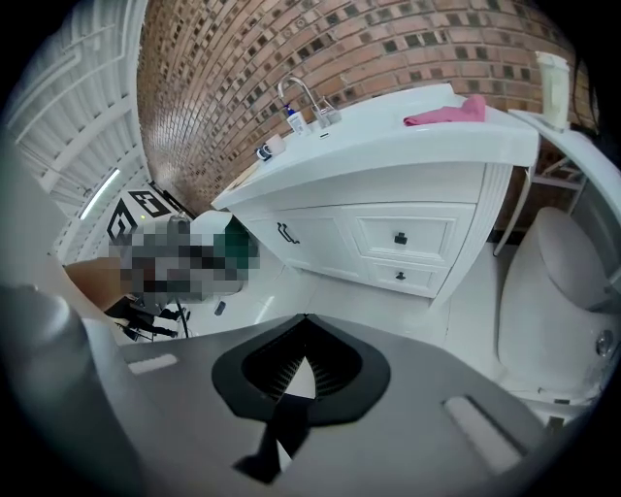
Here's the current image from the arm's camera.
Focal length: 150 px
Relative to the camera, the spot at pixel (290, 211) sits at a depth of 50.1 centimeters.
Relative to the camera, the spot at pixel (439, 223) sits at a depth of 25.8 centimeters.
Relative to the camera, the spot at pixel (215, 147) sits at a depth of 107.9 centimeters.
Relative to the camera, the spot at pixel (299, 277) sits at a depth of 114.4 centimeters.
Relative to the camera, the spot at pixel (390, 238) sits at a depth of 37.6 centimeters.
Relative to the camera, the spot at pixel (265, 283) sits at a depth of 128.2 centimeters.
